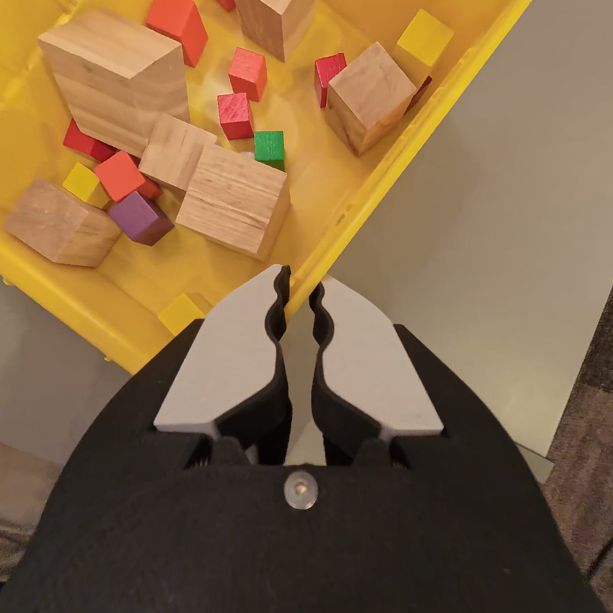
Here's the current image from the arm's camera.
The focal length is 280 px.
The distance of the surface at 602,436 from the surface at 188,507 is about 138.2cm.
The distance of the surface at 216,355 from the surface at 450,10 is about 22.0cm.
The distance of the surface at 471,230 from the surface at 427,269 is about 4.5cm.
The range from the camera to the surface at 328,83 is 16.8cm.
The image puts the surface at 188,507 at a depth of 4.8cm.
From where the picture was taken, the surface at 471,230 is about 21.7cm away.
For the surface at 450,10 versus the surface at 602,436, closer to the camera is the surface at 450,10.
